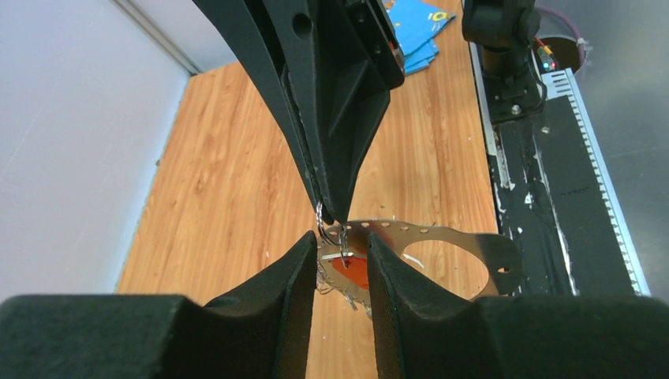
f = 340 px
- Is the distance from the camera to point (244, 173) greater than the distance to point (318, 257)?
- Yes
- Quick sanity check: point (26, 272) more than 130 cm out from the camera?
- No
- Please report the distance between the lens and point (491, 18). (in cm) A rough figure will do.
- 42 cm
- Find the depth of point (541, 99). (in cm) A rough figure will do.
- 47 cm
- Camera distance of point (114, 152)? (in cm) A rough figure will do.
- 73 cm
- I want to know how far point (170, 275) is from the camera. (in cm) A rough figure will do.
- 63 cm
